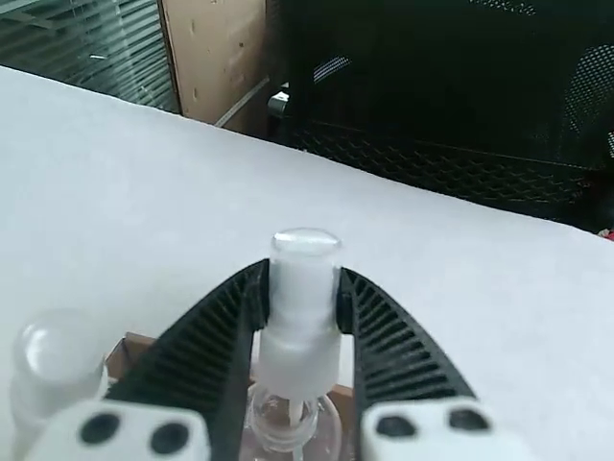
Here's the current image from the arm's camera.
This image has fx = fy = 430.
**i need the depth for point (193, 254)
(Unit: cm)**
Around 30.9 cm.

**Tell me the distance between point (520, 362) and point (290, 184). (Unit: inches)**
roughly 8.7 in

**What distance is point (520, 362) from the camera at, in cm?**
Its depth is about 27.6 cm.

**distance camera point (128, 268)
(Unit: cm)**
Point (128, 268) sits about 29.5 cm away.

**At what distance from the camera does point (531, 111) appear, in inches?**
The camera is 18.7 in from point (531, 111).

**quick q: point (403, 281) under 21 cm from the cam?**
no

